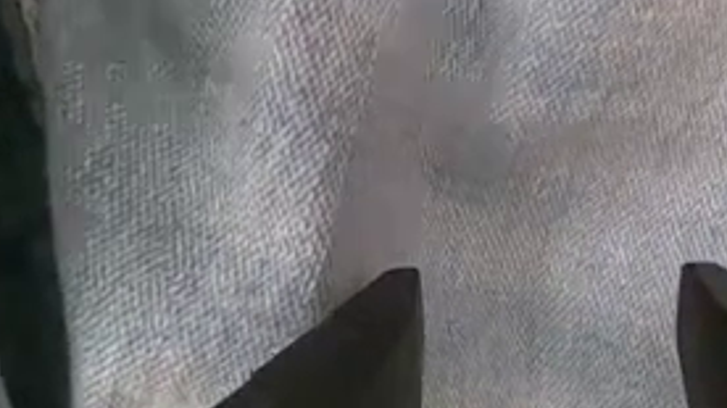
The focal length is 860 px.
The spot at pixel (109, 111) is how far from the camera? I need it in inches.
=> 4.0 inches
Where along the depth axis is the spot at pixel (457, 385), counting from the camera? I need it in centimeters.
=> 12.9 centimeters
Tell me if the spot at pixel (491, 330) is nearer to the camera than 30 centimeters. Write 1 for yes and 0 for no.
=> 1
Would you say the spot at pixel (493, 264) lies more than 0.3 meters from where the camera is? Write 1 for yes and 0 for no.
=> 0
